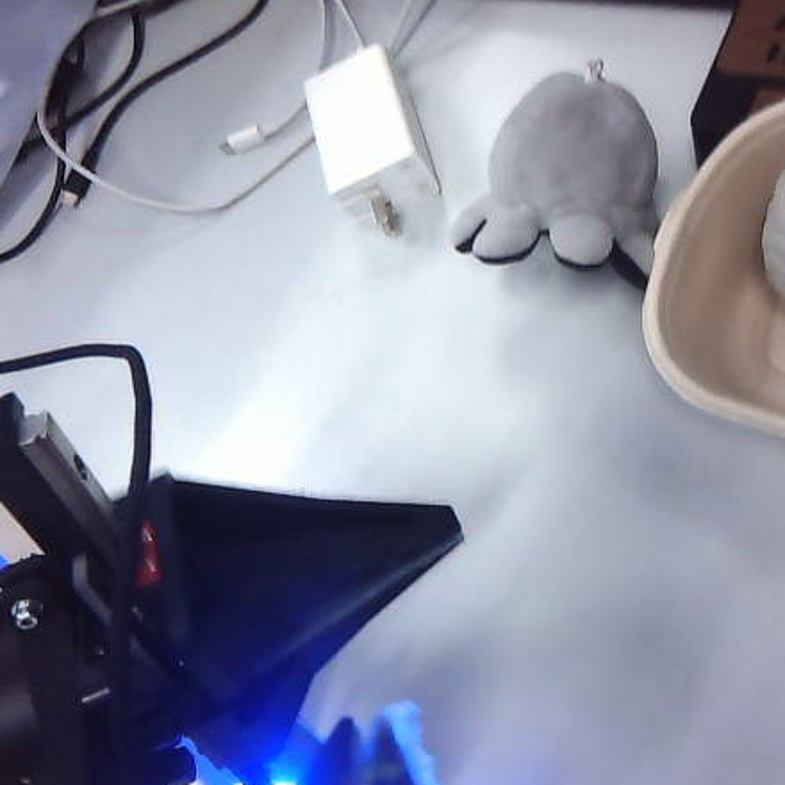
[request] Which way would a fan aimed from the octopus at the white charger push the air, left or right as seen by the camera?
[reply] Left
[request] If the photo were rotated 180 degrees, would the octopus be to the right or left of the white charger?
[reply] Left
